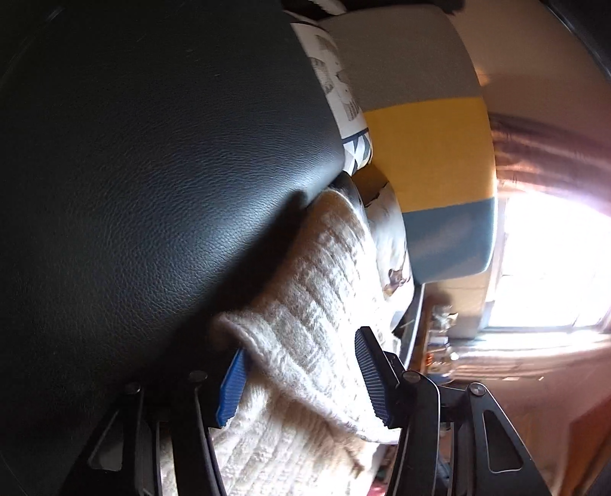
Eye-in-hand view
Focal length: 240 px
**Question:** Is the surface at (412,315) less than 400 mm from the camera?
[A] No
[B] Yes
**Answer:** A

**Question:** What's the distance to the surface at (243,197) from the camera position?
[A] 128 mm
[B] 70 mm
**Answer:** A

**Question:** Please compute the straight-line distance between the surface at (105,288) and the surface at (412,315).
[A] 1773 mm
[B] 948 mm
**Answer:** B

